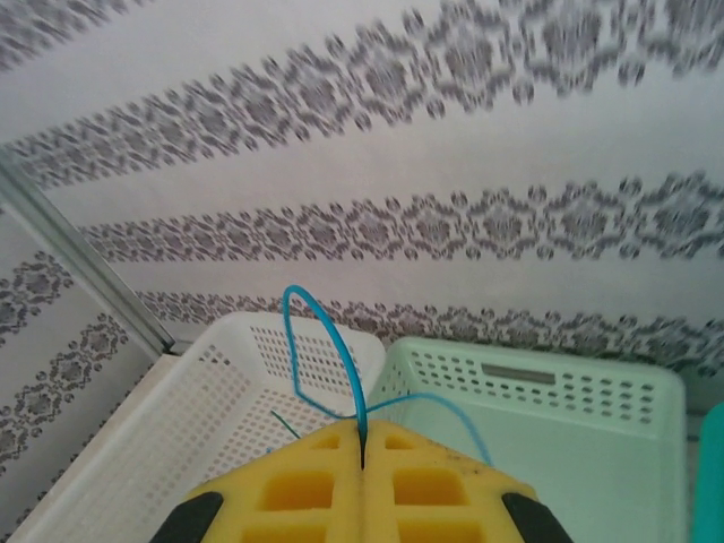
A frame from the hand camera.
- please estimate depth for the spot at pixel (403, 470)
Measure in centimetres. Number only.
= 7.1
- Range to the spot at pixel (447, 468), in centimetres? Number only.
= 7.1
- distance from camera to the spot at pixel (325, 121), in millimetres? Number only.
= 358
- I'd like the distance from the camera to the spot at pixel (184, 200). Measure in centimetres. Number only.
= 50.4
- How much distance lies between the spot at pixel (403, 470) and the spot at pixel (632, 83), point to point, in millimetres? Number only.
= 278
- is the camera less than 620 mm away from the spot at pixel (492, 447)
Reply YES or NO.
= YES
